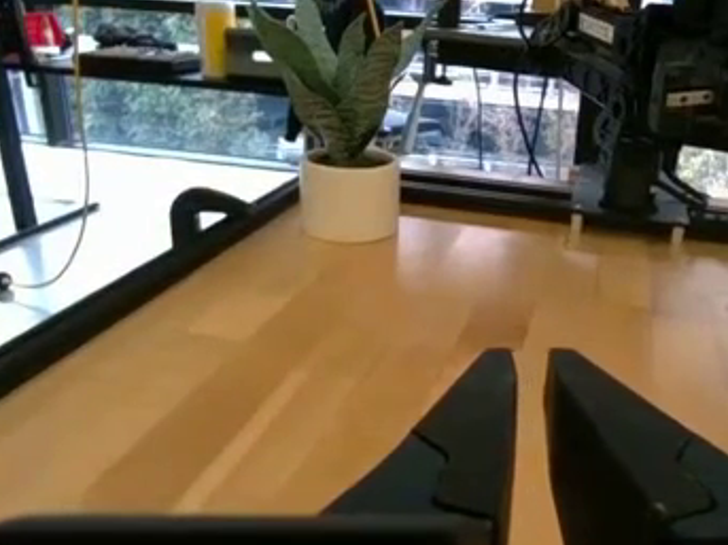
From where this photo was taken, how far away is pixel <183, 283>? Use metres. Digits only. 0.598
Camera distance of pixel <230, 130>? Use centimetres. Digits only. 349.3
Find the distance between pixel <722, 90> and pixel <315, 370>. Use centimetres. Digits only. 37.5
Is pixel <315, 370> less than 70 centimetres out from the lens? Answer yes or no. Yes.
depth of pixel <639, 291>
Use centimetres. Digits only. 57.9
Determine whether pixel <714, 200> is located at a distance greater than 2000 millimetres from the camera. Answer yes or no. No.
